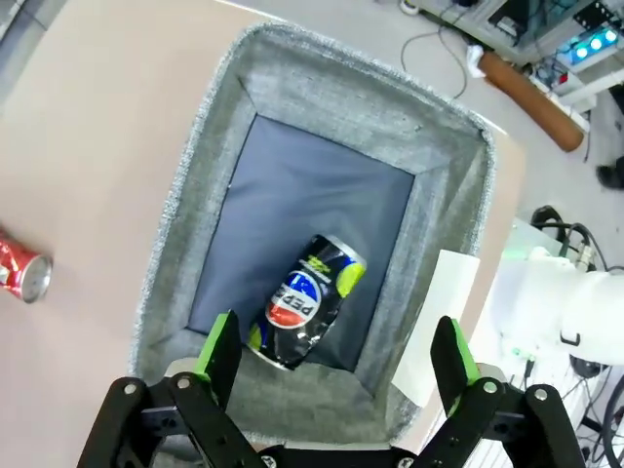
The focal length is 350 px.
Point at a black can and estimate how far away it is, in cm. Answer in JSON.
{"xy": [302, 309], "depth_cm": 27.6}
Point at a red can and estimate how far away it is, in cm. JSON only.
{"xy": [24, 268], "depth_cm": 24.8}
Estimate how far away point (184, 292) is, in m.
0.29
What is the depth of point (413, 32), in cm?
117.1
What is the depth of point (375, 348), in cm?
32.2
